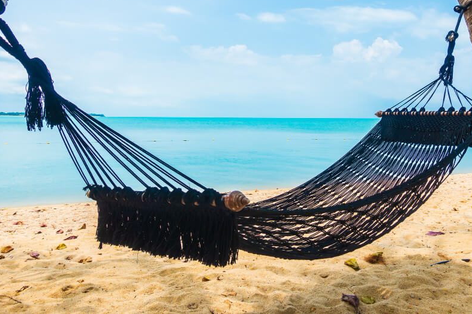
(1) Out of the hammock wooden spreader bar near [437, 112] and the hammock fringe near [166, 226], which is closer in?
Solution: The hammock fringe is nearer.
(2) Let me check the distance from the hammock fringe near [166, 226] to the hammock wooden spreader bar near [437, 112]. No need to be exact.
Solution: Looks like 206 cm.
